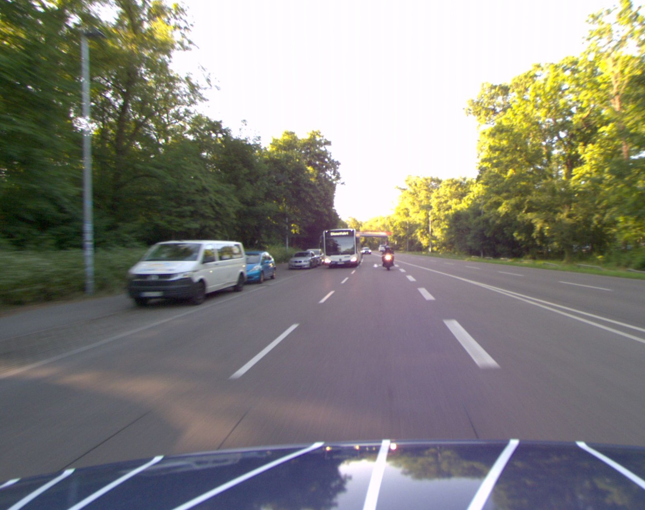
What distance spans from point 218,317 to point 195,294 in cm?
189

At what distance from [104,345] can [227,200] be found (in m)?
17.3

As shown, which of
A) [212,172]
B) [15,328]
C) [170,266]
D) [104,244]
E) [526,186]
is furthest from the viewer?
[526,186]

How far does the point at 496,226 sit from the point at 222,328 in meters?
33.7

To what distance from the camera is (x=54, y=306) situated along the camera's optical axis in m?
12.6

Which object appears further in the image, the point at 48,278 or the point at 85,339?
the point at 48,278

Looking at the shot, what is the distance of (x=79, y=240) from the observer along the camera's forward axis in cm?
1678

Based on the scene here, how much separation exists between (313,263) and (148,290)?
19529 mm

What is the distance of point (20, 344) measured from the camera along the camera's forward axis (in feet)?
27.6

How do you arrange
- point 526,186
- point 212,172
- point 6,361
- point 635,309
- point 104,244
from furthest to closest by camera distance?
point 526,186
point 212,172
point 104,244
point 635,309
point 6,361

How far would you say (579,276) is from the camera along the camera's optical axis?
15388mm

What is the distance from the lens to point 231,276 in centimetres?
1436

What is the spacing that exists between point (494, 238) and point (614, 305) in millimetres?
32082

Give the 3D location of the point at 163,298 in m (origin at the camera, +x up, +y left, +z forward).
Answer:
(-1.16, 4.15, 11.25)

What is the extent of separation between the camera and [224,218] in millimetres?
24145

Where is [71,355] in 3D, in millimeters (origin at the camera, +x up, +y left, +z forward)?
(-1711, 4171, 7368)

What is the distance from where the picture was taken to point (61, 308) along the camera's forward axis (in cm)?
1239

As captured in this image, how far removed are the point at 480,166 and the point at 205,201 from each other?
31.6 meters

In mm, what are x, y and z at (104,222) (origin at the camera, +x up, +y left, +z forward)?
(1482, 9555, 19153)

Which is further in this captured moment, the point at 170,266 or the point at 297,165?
the point at 297,165

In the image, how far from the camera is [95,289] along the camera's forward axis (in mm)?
14234

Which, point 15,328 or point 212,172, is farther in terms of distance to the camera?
point 212,172

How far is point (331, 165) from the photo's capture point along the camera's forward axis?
52.2 metres
